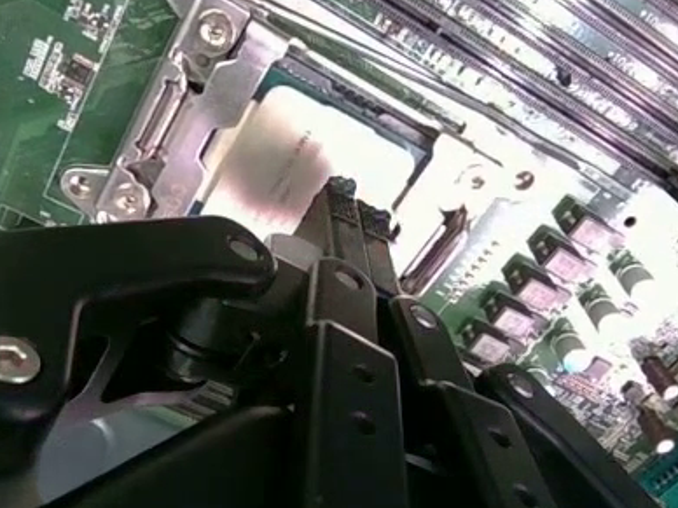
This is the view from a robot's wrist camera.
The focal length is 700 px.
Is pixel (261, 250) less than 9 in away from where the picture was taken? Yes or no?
yes

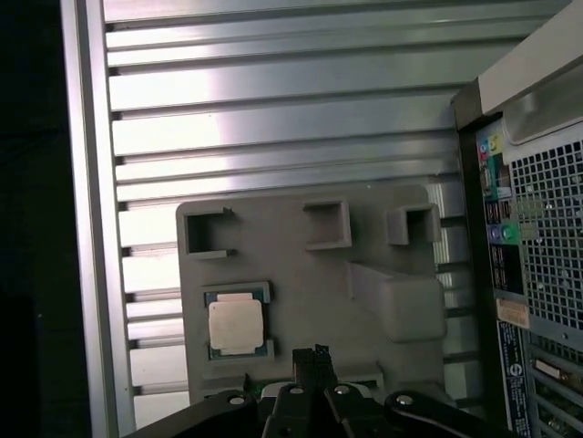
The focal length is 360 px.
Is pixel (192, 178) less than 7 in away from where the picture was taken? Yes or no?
no

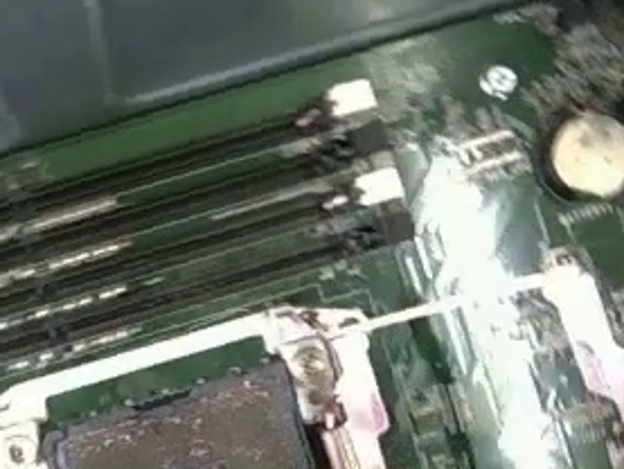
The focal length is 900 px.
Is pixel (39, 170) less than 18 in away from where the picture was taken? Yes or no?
yes

